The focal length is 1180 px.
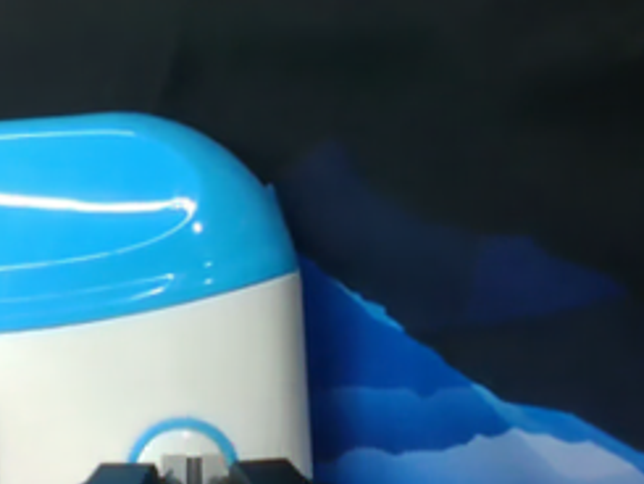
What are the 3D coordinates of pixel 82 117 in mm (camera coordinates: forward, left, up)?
(297, 61, 32)

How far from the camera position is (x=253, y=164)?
31.0 cm

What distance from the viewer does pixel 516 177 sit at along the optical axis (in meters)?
0.305

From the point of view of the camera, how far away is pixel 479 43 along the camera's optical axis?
1.002 feet

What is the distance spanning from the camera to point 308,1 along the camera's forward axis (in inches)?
12.14

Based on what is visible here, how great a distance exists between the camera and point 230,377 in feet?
0.936

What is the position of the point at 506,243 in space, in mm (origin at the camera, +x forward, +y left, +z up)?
(306, -46, 0)

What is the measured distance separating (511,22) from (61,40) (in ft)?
0.389

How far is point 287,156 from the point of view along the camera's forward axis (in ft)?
1.015

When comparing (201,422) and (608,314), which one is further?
(608,314)

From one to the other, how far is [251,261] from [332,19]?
0.069 meters

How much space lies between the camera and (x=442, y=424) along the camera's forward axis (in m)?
0.307

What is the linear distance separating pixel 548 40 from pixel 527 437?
0.326 ft

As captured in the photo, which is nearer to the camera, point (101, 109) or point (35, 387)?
point (35, 387)

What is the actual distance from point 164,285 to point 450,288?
74 mm

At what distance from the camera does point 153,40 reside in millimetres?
311

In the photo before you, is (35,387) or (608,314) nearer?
(35,387)

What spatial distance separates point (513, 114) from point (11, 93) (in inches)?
5.24

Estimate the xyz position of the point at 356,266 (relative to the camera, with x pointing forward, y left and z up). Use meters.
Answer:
(0.308, -0.009, -0.006)

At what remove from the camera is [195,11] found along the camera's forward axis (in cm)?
31.0

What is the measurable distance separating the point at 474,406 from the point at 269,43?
0.349ft
